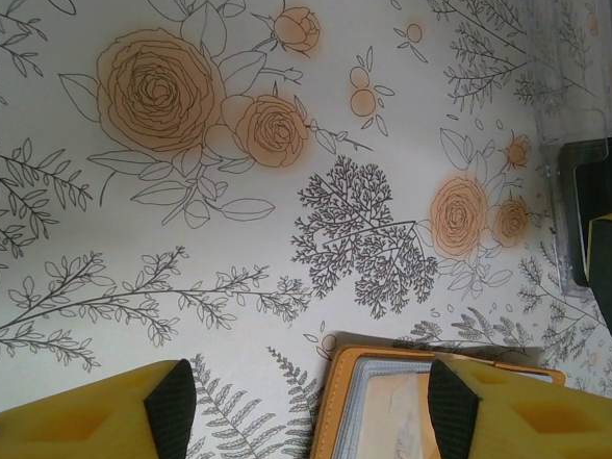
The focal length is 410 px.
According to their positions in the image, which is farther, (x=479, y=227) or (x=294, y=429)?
(x=479, y=227)

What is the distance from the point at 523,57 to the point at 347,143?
0.12 meters

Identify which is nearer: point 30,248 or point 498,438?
point 498,438

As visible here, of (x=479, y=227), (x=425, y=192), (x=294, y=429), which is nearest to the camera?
(x=294, y=429)

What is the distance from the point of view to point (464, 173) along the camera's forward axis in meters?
0.20

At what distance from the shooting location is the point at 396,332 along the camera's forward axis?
0.626 feet

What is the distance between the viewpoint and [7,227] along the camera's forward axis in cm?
11.6

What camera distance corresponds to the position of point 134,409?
67mm

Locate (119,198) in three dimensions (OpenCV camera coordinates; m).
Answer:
(-0.060, -0.010, 0.129)

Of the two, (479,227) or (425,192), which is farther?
(479,227)

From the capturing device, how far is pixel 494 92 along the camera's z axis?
0.676ft

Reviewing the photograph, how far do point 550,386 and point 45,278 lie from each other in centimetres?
13.4

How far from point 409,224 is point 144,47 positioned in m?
0.13

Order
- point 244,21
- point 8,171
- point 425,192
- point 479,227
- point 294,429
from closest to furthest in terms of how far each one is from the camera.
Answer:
1. point 8,171
2. point 244,21
3. point 294,429
4. point 425,192
5. point 479,227

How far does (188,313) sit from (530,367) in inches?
7.45

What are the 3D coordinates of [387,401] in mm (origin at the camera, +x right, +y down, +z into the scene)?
(36, 76, 178)

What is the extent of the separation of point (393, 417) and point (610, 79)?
0.807 ft

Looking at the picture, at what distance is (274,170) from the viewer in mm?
154

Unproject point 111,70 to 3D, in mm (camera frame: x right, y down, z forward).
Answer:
(-60, -49, 125)

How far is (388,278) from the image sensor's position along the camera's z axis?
18.5 centimetres

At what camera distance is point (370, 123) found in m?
0.17

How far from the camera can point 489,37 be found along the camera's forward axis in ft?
0.66

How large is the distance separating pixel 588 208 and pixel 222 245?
207 millimetres
